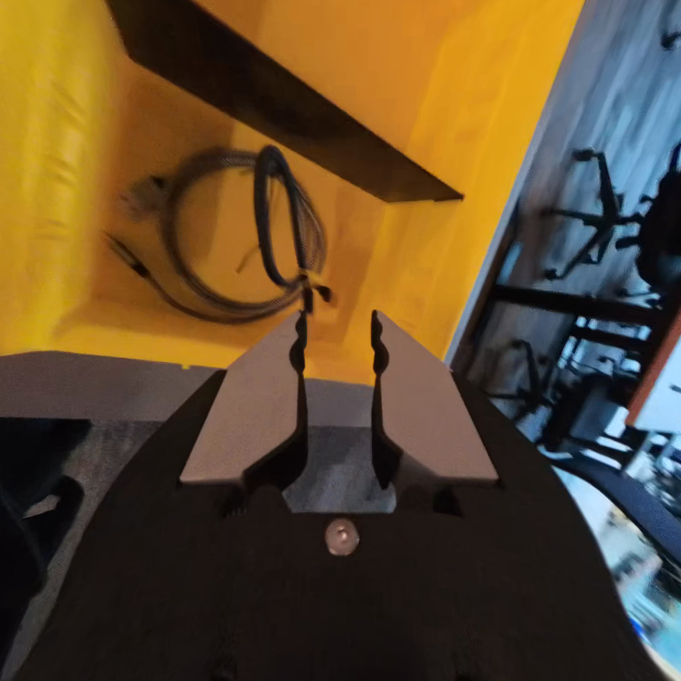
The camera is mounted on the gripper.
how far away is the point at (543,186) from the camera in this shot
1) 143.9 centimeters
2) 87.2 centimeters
1

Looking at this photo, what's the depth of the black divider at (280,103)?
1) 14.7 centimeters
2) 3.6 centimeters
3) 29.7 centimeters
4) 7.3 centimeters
1

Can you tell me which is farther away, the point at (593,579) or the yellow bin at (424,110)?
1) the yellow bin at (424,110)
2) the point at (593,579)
1

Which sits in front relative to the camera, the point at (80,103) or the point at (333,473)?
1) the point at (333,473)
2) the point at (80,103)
2

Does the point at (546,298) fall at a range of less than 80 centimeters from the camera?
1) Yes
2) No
2

